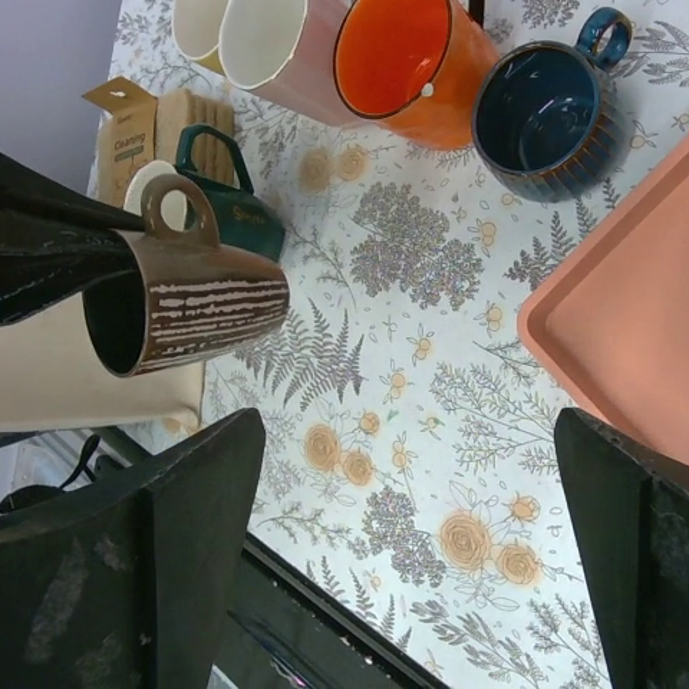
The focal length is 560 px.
After a top-bottom mirror of this image, would the part of the salmon-pink tray at 653,322 sit in the right or left half? Answer: right
Assuming x increases rightward, does the blue mug at 547,121 have a smaller x-coordinate than the image's centre pixel? Answer: no
